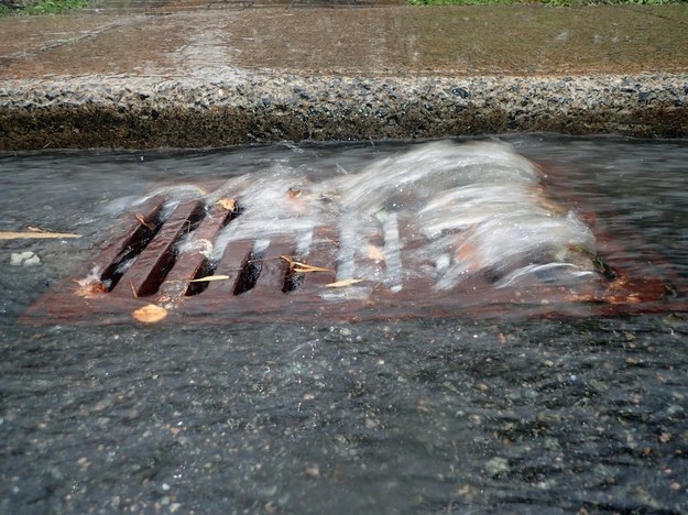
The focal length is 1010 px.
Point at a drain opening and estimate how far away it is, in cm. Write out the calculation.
Location: (170, 251)
Endpoints: (141, 296), (199, 203)
Apparent size = √((199 - 141)² + (296 - 203)²) = 110 px
True size ≈ 16.0 cm
Distance = focal length · true size / apparent size = 1010 · 16.0 / 110 = 146.9 cm
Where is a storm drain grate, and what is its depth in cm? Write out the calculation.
Location: (297, 277)
Endpoints: (51, 291), (672, 295)
Apparent size = √((672 - 51)² + (295 - 291)²) = 621 px
True size ≈ 83.9 cm
Distance = focal length · true size / apparent size = 1010 · 83.9 / 621 = 136.5 cm
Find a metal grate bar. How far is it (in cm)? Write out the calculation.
Location: (194, 258)
Endpoints: (167, 302), (222, 207)
Apparent size = √((222 - 167)² + (302 - 207)²) = 110 px
True size ≈ 15.7 cm
Distance = focal length · true size / apparent size = 1010 · 15.7 / 110 = 144.2 cm
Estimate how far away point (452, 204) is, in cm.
156.4
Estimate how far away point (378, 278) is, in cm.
137.7
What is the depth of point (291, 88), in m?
1.778
